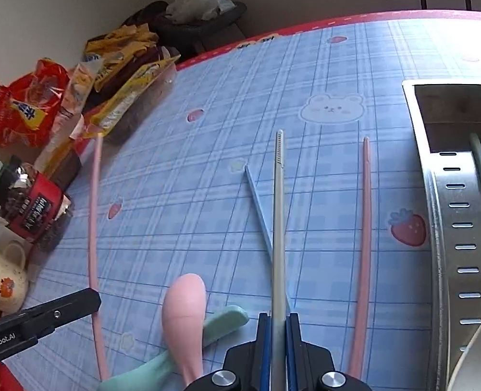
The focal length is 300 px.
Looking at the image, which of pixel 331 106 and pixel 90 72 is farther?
pixel 90 72

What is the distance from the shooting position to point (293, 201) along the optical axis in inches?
8.93

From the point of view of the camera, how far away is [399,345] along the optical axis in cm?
13.0

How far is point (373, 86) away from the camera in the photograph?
0.887 ft

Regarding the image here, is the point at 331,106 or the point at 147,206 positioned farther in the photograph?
the point at 147,206

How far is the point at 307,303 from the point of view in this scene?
17.2 centimetres

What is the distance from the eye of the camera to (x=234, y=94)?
37.8cm

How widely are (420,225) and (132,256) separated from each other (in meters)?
0.26

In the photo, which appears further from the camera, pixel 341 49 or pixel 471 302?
pixel 341 49

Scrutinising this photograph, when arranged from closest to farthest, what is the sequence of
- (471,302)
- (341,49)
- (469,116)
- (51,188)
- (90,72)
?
(471,302) → (469,116) → (341,49) → (51,188) → (90,72)

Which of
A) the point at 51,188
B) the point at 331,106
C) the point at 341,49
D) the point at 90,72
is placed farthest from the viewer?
the point at 90,72

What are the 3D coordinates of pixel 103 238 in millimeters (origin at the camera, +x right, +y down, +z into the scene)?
(-167, 45, 327)

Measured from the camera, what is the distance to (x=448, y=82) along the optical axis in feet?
0.58

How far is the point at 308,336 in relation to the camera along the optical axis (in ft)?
0.52

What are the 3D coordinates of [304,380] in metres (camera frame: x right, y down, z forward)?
(0.017, 0.052, 0.070)

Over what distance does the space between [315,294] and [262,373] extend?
0.11 m

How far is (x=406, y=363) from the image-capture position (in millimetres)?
123

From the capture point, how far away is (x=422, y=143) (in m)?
0.16

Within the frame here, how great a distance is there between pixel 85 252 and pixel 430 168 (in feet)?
1.21

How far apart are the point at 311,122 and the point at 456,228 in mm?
167

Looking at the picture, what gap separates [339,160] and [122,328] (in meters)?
0.24

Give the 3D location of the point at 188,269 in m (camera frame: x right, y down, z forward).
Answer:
(-0.043, 0.059, 0.236)

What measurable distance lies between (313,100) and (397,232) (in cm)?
17.7
